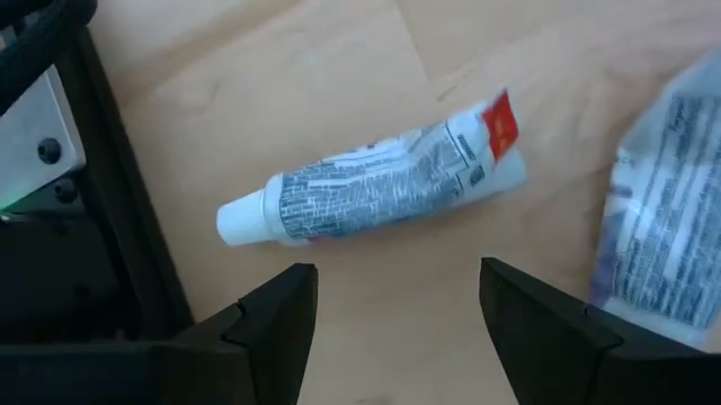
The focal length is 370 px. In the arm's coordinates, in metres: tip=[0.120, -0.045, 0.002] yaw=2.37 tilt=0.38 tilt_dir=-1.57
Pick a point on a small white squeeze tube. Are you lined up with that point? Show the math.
Small white squeeze tube: pixel (372, 179)
Where the gripper would land: (409, 253)
Offset right in the image ~ -0.010 m
Offset up in the image ~ 0.027 m
Image right, in the arm's axes = (cos(yaw), sin(yaw)) = (cos(2.37), sin(2.37)) = (-0.717, 0.697)
Image up, in the arm's axes = (-sin(yaw), cos(yaw)) = (-0.697, -0.717)
Move = offset right * image right + offset up * image up = -0.010 * (-0.717, 0.697) + 0.027 * (-0.697, -0.717) = (-0.012, -0.026) m
Goal = tip + move = (0.120, -0.045) + (-0.012, -0.026) = (0.108, -0.071) m
Length of the move = sqrt((-0.012)**2 + (-0.026)**2) = 0.029 m
Lined up (within 0.02 m)? 0.029 >= 0.02, so no
